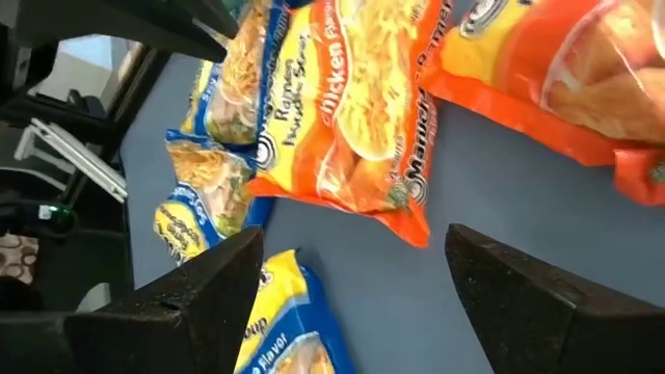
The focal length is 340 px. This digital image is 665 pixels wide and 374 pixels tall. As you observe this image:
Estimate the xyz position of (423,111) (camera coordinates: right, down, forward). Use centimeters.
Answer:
(4.3, -3.4, 15.6)

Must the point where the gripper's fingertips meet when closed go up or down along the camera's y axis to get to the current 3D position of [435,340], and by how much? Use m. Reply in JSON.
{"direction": "down", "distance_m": 0.051}

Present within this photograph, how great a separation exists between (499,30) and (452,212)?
78 mm

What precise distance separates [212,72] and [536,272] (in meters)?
0.270

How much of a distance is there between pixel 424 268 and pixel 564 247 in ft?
0.191

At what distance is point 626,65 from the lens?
98 mm

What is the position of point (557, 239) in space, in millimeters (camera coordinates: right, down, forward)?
(87, 21, 130)

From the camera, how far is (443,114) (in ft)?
0.567

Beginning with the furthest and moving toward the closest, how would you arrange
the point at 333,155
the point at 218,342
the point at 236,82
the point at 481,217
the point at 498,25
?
the point at 236,82 → the point at 333,155 → the point at 481,217 → the point at 498,25 → the point at 218,342

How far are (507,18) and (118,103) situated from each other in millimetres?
540

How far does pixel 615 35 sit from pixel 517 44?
30 millimetres

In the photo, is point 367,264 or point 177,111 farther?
point 177,111

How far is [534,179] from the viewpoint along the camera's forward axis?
140 mm

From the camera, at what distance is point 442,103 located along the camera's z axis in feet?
0.573

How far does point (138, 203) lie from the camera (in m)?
0.418

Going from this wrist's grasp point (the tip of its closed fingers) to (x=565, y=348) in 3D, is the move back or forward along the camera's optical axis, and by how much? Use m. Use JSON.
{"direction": "back", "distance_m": 0.048}

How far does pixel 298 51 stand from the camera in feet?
0.630

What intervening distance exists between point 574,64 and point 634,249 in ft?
0.217

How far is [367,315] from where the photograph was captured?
0.584 ft

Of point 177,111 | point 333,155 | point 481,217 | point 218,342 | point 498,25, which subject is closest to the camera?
point 218,342

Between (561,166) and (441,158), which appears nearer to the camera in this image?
(561,166)

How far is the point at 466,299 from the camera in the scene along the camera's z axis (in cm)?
9.5

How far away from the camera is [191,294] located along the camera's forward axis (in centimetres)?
6.4

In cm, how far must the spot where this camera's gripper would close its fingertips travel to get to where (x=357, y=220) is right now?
8.6

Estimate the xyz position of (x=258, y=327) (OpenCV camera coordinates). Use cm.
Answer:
(-4.0, 7.9, 19.0)

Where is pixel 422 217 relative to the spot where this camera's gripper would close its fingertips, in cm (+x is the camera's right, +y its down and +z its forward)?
(3.2, -0.4, 4.8)

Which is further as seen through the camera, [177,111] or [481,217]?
[177,111]
